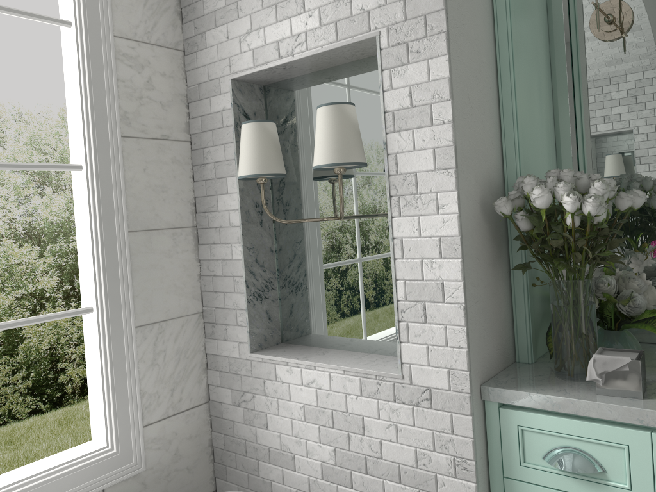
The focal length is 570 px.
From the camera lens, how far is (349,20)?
1.87 m

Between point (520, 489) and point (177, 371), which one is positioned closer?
point (520, 489)

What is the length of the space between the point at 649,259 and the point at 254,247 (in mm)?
1423

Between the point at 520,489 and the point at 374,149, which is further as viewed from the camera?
the point at 374,149

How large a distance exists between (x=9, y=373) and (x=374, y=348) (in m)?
6.04

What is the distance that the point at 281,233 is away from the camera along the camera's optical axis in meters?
2.37

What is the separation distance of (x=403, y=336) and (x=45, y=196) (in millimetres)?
6405

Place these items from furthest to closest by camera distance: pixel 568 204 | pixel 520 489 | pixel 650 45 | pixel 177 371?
1. pixel 177 371
2. pixel 650 45
3. pixel 520 489
4. pixel 568 204

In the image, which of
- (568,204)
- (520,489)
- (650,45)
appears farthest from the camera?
(650,45)

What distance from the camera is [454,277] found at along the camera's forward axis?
5.54 feet

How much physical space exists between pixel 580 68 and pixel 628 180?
464 mm

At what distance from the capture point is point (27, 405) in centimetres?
671

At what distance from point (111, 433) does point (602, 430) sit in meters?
1.64

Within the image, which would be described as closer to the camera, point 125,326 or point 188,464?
point 125,326

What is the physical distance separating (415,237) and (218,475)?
1429mm

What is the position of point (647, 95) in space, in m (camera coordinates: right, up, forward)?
(1.15, 0.46, 2.05)

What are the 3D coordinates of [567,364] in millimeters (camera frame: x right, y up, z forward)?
(724, -430, 1717)

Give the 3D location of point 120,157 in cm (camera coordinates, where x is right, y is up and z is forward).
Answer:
(-79, 25, 215)

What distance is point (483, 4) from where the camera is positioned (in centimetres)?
188

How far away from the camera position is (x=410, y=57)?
1740 millimetres

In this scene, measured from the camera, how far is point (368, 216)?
2.09 metres

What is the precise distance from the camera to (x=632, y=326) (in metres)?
1.83

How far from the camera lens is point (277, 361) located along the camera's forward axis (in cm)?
217
